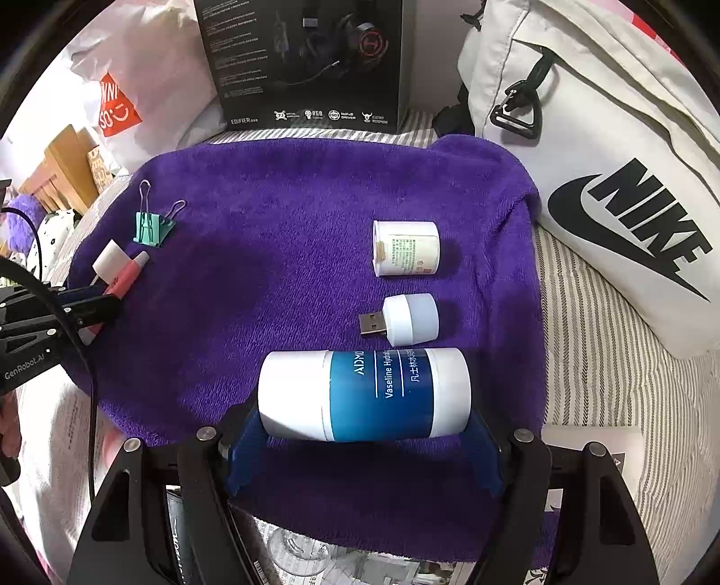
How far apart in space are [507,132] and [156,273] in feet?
0.86

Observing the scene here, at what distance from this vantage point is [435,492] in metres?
0.10

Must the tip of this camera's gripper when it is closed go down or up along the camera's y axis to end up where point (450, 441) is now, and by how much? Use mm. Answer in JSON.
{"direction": "down", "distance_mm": 24}

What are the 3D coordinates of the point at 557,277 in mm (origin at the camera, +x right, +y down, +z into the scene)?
(131, -20, 156)

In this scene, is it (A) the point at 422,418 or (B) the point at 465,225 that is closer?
(A) the point at 422,418

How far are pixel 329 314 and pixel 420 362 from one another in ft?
0.21

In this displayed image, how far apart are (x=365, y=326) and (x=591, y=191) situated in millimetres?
160

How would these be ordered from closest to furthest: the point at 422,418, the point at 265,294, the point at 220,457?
1. the point at 220,457
2. the point at 422,418
3. the point at 265,294

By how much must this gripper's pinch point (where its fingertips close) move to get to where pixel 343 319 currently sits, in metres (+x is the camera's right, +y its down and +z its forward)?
(-0.012, -0.030, 0.010)

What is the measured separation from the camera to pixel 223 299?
147mm

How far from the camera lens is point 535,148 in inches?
5.10

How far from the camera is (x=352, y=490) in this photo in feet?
0.33

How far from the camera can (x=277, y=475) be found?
0.10 metres

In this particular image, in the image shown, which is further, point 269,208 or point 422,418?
point 269,208

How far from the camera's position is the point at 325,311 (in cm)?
14.2

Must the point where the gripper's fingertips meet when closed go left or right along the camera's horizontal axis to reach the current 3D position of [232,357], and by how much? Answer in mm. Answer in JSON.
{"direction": "left", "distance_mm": 70}

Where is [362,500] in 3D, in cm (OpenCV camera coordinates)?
(-0.2, 8.3, 9.8)

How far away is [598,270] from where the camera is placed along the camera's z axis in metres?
0.15

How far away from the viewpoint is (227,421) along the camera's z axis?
0.07m

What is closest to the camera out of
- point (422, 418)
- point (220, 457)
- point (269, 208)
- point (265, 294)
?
point (220, 457)

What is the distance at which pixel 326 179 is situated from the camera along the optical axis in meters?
0.18

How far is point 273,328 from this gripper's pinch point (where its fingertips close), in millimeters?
56

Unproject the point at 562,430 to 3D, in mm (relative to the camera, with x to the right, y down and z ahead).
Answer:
(104, 65, 108)

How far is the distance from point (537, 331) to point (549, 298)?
0.07 m

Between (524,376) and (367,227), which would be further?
(367,227)

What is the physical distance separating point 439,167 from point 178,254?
7.55 inches

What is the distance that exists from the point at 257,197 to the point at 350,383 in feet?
0.54
